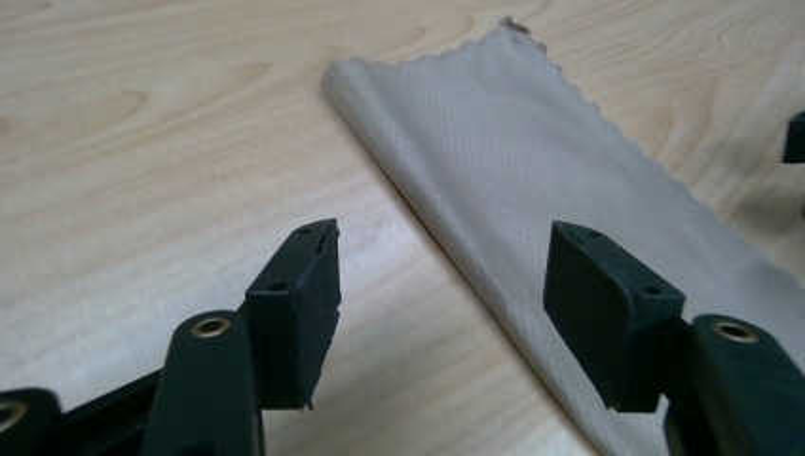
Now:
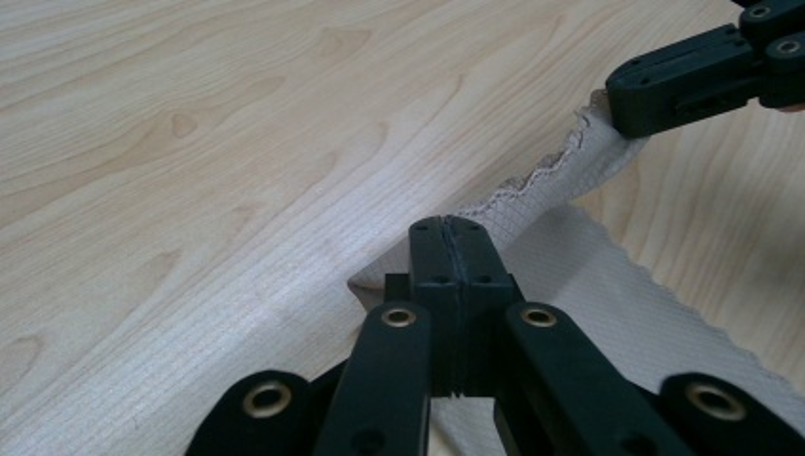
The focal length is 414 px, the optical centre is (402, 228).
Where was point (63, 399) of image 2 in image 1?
[155, 142]
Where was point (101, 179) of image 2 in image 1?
out of view
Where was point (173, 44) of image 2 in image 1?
out of view
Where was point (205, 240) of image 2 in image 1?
[296, 62]
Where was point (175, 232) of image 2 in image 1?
[271, 51]
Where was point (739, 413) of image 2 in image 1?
on the gripper
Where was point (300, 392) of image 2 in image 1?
on the gripper
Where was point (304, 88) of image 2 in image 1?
out of view
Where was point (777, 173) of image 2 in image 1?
out of view
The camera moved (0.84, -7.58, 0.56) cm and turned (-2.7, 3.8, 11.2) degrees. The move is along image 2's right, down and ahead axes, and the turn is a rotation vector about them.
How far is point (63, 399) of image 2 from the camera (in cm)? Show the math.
Same point in image 1: (155, 142)
Lens distortion: small
With the camera's turn undone = (155, 142) rotated by (2.7, -3.8, -11.2) degrees = (99, 173)
Parallax in y = 173 - 399 = -226 px
Pixels from centre = 173 - 228 = -55 px
Depth = (focal length × move down - pixels from centre × move ahead) / parallax = (414 × (-7.58) - (-55) × 0.56) / (-226) = (-3138.12 - (-30.8)) / (-226) = -3107.32 / (-226) = 13.7 cm
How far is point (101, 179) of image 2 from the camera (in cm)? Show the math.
Same point in image 1: out of view, so can't triangulate
Depth by eye ≈ 17.7 cm
